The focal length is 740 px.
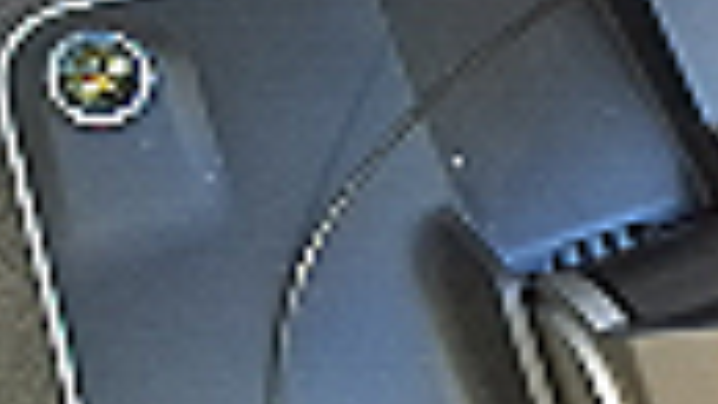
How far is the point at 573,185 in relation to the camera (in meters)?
0.479

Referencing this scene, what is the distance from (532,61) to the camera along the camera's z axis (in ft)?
1.640

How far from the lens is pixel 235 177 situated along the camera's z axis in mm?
431

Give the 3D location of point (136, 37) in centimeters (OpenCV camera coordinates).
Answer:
(-12.7, -9.5, 43.6)

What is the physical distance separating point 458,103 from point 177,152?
182mm

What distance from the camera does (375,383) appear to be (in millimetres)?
411

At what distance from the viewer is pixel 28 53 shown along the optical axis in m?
0.422

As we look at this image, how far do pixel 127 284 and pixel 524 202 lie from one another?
0.243 m

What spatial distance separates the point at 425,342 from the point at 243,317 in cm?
10.2

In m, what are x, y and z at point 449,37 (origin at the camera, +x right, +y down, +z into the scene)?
(0.063, -0.114, 0.505)

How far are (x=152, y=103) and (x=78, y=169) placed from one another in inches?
2.11

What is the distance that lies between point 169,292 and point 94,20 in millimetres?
161

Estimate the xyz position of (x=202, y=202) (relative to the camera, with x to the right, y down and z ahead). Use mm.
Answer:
(-87, 0, 425)

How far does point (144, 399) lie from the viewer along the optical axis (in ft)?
1.308

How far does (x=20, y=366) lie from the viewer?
651 mm

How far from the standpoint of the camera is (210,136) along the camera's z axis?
1.420ft

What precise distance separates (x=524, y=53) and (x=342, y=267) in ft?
0.659

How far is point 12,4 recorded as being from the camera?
692 mm
